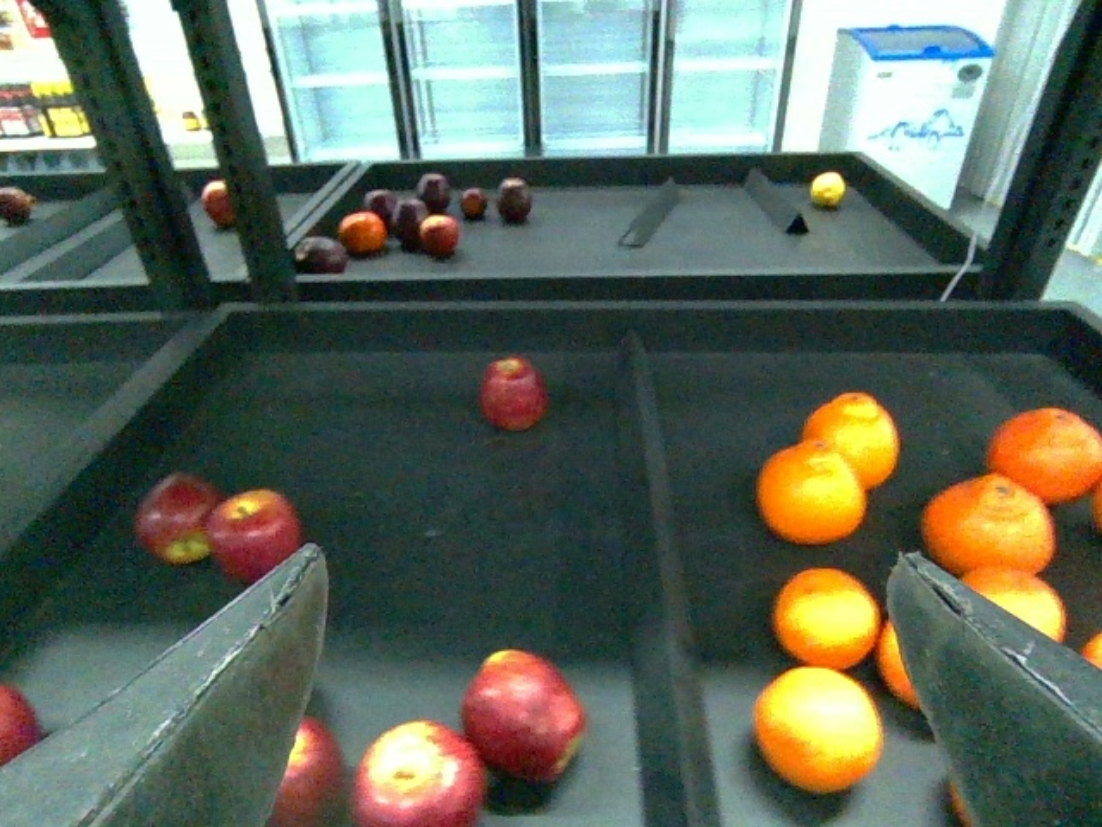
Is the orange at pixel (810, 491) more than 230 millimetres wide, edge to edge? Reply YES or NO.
NO.
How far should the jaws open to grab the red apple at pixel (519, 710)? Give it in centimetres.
8.0 centimetres.
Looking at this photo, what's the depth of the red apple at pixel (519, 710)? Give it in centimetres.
43.8 centimetres.
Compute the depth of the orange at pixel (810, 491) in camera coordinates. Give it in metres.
0.605 metres.
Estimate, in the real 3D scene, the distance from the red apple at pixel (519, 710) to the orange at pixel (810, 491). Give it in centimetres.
32.5 centimetres.
